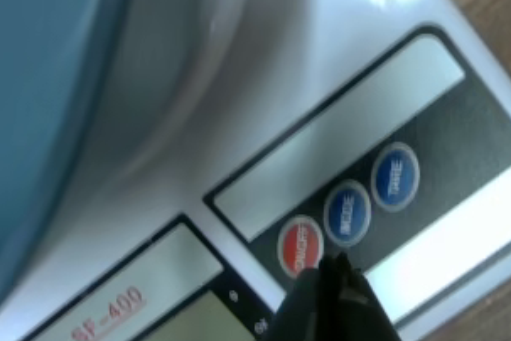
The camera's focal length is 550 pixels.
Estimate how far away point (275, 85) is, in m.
0.12
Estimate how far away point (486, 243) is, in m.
0.13
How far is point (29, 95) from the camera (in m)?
0.12
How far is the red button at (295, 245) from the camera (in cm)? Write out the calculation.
True size ≈ 1.1 cm
Opposite edges: (278, 254), (320, 234)
Apparent size = √((320 - 278)² + (254 - 234)²) = 47 px
Distance = focal length · true size / apparent size = 550 · 1.1 / 47 = 12.9 cm
